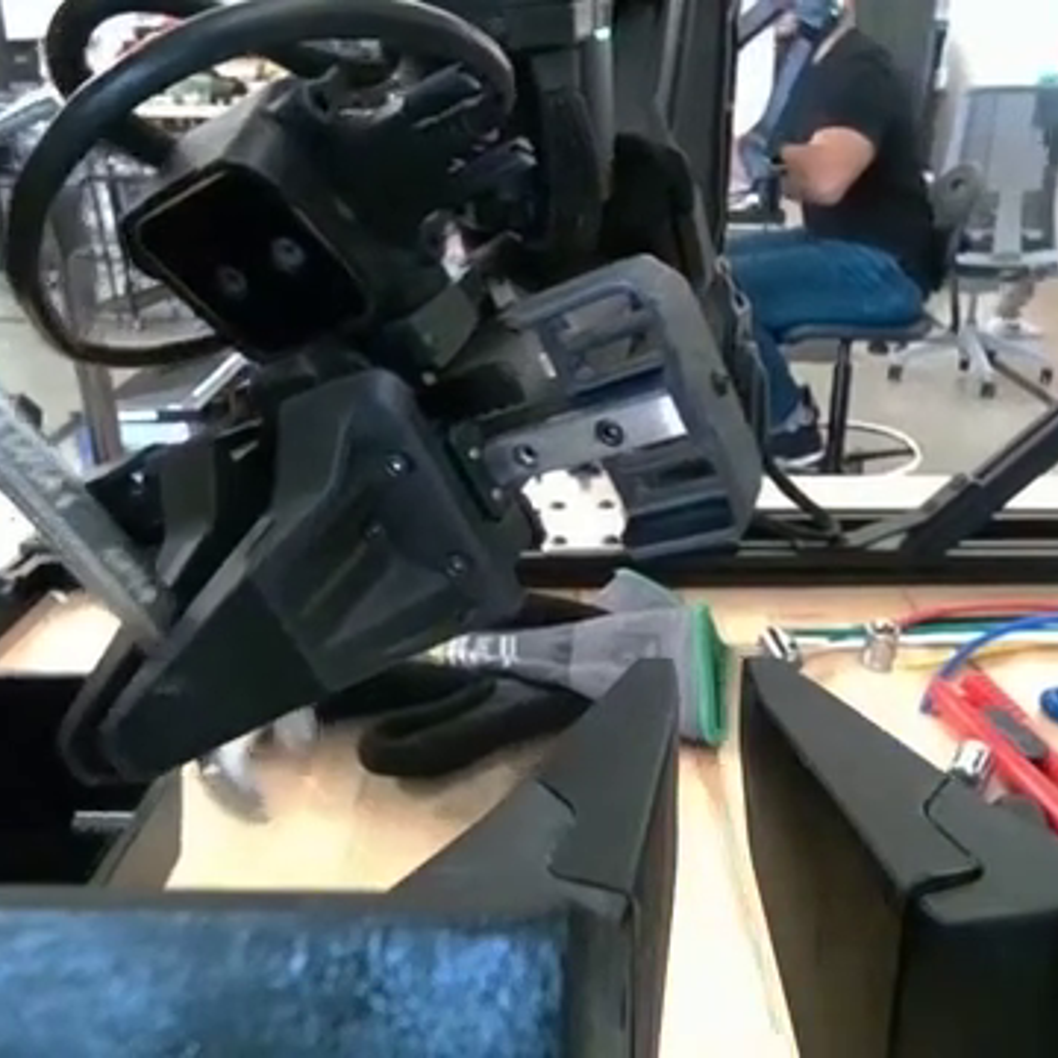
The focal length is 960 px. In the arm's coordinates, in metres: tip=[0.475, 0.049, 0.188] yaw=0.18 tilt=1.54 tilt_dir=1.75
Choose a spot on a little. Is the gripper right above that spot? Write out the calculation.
Little: pixel (709, 747)
Going straight down, the gripper lands: below the picture
Gap right in the picture: about 0.023 m
Gap up in the picture: about 0.260 m
Picture right, in the arm's axes = (cos(yaw), sin(yaw)) = (cos(0.18), sin(0.18)) = (0.984, 0.179)
Picture up, in the arm's axes = (-sin(yaw), cos(yaw)) = (-0.179, 0.984)
Move = gap right * picture right + gap up * picture up = 0.023 * (0.984, 0.179) + 0.260 * (-0.179, 0.984) = (-0.024, 0.260) m
Goal = tip + move = (0.475, 0.049) + (-0.024, 0.260) = (0.451, 0.309) m
Distance to move = sqrt((-0.024)^2 + 0.260^2) = 0.261 m
Lined up (within 0.02 m)? 0.261 >= 0.02, so no
